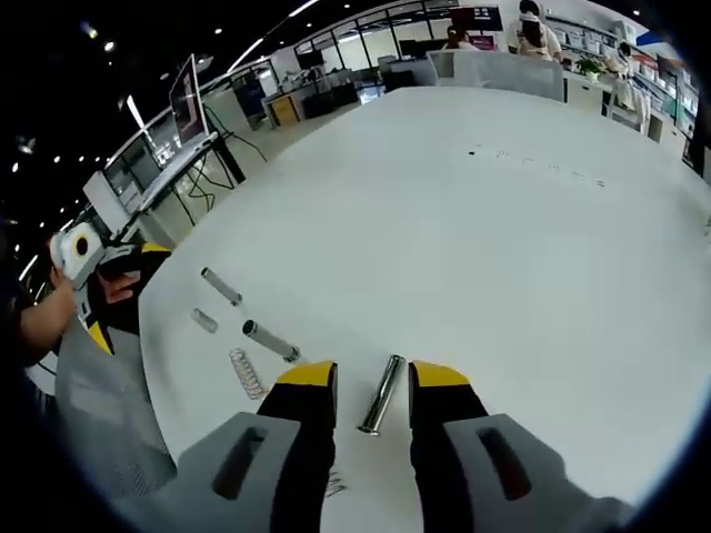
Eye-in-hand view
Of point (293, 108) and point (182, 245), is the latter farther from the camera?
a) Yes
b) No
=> b)
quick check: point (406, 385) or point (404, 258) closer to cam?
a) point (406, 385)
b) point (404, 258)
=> a)
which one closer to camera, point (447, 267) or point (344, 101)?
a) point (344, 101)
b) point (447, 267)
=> b)
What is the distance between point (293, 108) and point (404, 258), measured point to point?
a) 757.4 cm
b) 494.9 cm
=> b)
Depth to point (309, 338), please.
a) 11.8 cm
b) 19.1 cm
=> b)
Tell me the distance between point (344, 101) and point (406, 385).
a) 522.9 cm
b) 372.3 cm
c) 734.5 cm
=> a)
